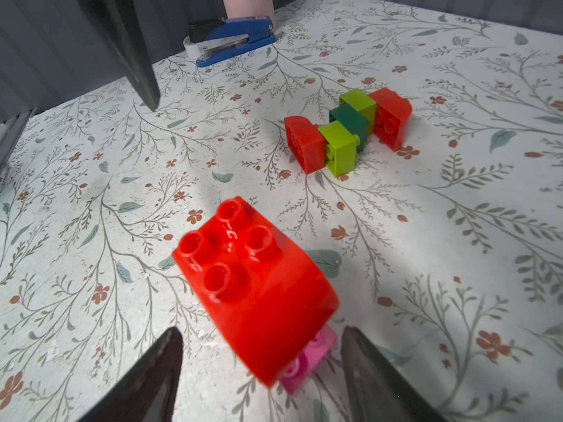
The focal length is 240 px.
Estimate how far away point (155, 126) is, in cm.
35.0
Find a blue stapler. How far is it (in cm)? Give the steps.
Location: (221, 38)
Endpoints: (185, 49), (270, 20)
Size in the image = √((270 − 185)² + (49 − 20)²) = 90 px
True size ≈ 17.5 cm
Distance from the camera = focal length × true size ÷ size in the image = 240 × 17.5 ÷ 90 = 46.7 cm
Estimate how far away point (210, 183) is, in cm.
24.8
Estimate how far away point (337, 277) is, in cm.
16.1
